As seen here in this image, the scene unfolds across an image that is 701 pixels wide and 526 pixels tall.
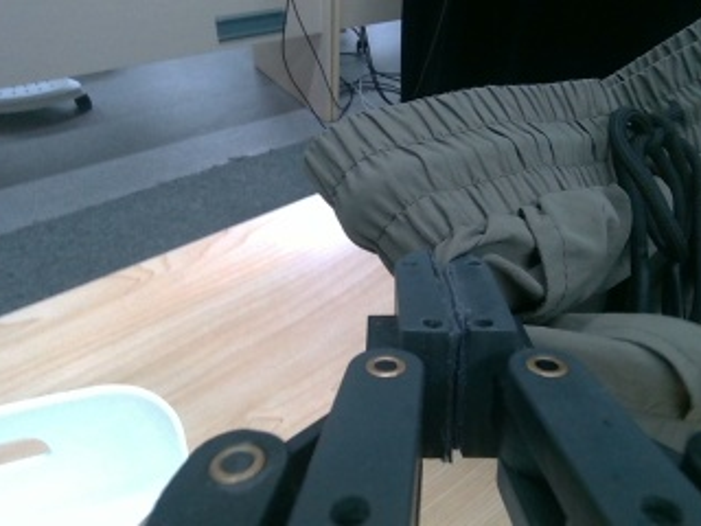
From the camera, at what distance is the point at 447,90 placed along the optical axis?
1509mm

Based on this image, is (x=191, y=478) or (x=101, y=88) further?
(x=101, y=88)

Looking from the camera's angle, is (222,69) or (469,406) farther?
(222,69)

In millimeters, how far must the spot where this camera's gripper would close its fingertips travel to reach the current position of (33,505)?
278

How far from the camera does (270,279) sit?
1.302ft

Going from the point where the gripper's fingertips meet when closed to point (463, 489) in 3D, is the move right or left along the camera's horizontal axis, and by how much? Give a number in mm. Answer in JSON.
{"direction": "right", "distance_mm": 49}

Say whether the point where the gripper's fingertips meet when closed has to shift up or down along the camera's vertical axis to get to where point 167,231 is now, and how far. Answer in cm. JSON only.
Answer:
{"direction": "up", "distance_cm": 9.3}

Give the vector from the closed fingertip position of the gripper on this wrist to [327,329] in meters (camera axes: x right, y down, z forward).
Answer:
(-0.035, 0.043, 0.249)

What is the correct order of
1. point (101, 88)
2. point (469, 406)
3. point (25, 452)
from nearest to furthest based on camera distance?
point (469, 406)
point (25, 452)
point (101, 88)

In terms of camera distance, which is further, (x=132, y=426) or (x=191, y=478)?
(x=132, y=426)

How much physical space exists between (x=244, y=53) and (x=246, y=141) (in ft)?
2.418

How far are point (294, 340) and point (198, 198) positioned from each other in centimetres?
116.1

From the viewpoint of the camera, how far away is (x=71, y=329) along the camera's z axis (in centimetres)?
35.5

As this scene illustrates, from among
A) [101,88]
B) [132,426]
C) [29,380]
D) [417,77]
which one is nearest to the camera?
[132,426]

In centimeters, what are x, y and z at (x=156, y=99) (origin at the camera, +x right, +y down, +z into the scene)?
(-71.4, -60.6, 181.8)

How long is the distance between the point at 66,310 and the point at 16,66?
1109 millimetres

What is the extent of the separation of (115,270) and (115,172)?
1.404 ft

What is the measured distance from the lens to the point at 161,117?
172.8 centimetres

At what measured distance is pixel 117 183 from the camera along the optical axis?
1.455 meters

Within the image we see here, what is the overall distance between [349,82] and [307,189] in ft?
2.541

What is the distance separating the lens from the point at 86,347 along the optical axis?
1.130 ft

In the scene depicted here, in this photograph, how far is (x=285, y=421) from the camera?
30.8 cm

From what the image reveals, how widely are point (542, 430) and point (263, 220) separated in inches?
16.06

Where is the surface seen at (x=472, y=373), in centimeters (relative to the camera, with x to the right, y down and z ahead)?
(2.1, 1.9, 7.9)

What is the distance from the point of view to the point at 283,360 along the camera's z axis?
0.341 meters

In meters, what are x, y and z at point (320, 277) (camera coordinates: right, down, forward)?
(-0.024, 0.012, 0.400)

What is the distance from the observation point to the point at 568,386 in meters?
0.065
